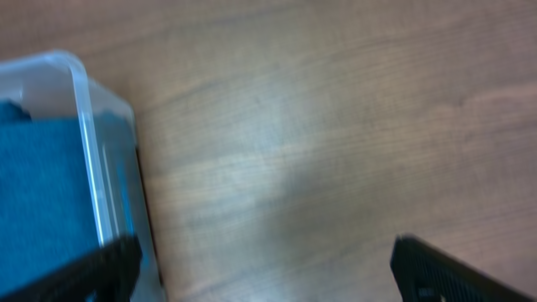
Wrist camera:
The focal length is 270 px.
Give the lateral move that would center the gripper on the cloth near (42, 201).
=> Left 26.2 cm.
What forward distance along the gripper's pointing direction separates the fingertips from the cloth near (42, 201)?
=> About 18.6 cm.
